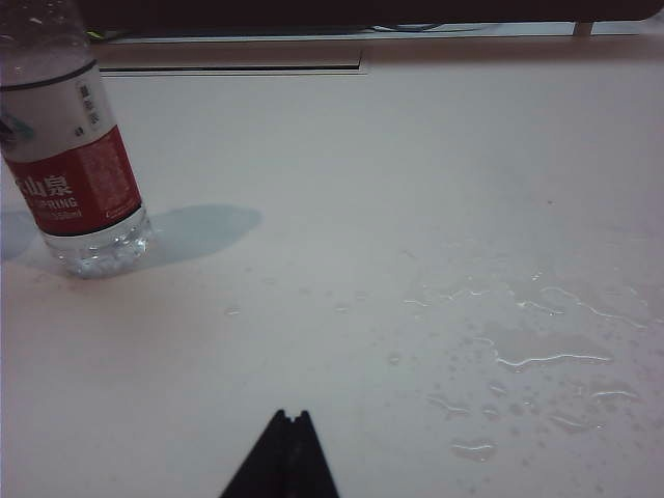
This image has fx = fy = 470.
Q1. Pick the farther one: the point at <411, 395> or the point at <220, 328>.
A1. the point at <220, 328>

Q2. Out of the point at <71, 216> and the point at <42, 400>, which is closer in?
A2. the point at <42, 400>

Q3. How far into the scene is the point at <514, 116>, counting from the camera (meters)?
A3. around 0.493 m

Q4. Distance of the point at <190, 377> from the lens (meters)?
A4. around 0.246 m

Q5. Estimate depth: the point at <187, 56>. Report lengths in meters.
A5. around 0.692 m

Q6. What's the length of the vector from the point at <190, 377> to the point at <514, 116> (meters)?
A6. around 0.412 m

